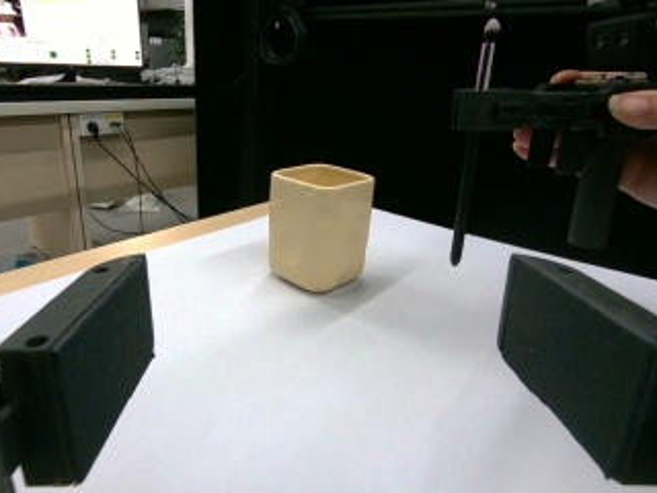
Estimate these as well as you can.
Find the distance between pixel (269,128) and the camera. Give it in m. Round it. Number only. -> 1.5
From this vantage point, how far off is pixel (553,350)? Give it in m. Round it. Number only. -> 0.1
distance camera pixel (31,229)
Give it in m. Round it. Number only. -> 1.9
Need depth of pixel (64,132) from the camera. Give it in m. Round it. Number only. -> 1.5
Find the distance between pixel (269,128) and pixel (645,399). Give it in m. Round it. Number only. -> 1.5
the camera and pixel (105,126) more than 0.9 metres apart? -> Yes
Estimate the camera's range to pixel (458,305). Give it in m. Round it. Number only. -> 0.5
